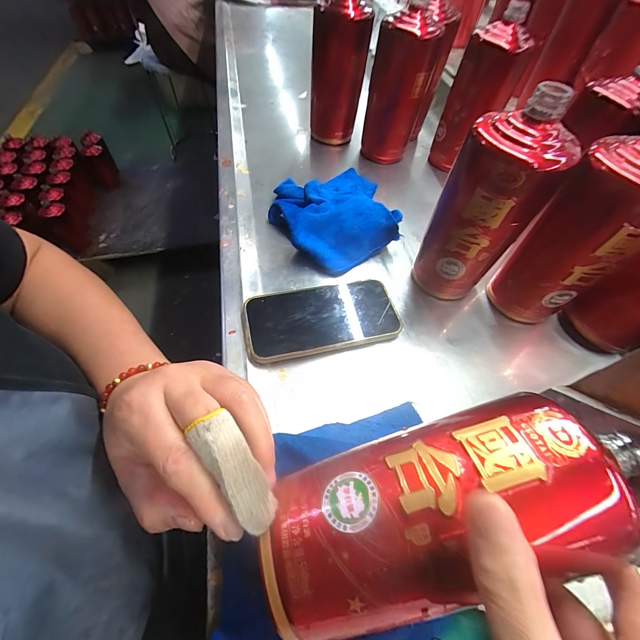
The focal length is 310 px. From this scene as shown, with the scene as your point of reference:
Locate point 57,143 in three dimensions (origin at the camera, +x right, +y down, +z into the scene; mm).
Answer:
(-943, -636, 1105)

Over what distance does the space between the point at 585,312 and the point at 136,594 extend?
1.492ft

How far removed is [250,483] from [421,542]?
82 millimetres

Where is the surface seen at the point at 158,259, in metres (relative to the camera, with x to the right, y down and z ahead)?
(-0.629, -0.236, 1.195)

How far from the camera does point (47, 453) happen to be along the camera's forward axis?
6.70 inches

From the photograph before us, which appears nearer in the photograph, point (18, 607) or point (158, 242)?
point (18, 607)

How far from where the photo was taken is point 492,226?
26.4 cm

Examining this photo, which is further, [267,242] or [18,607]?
[267,242]

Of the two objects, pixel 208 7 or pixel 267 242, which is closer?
pixel 267 242

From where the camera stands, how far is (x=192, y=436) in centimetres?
15.0

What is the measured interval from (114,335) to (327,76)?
499 mm

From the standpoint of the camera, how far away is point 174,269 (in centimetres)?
121.8

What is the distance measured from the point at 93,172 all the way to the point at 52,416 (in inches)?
55.89

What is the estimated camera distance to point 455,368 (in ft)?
1.06

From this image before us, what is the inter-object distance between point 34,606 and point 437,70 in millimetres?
714

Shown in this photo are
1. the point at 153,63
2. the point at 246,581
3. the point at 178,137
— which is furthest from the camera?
the point at 178,137

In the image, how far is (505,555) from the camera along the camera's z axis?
0.363 ft

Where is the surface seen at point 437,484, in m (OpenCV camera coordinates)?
(0.055, 0.077, 0.143)

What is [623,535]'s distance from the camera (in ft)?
0.44

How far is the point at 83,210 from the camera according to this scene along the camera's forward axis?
1149mm

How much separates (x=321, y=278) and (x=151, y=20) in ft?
4.63

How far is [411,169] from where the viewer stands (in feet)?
1.72

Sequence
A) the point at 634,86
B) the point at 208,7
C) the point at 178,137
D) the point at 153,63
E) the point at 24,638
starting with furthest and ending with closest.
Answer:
the point at 178,137 > the point at 153,63 > the point at 208,7 > the point at 634,86 > the point at 24,638
